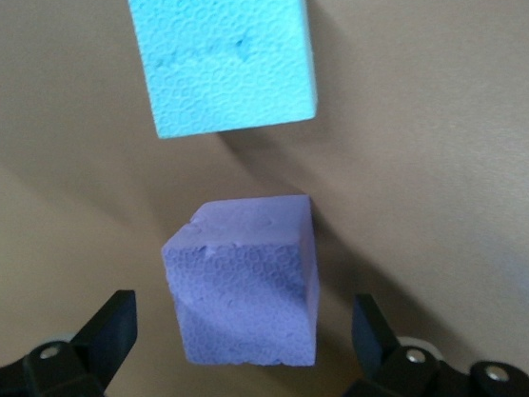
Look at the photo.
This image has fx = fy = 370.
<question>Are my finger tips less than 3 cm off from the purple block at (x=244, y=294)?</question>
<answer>Yes</answer>
